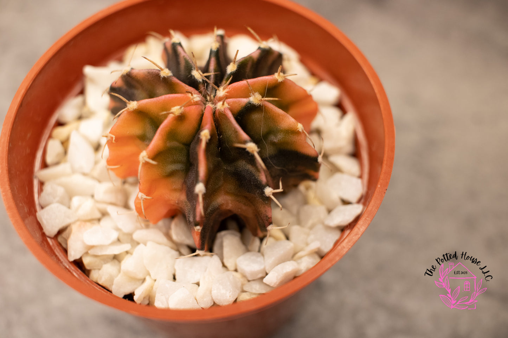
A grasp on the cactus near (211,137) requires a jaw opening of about 3.7 cm.
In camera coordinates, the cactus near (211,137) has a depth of 9.4 cm.
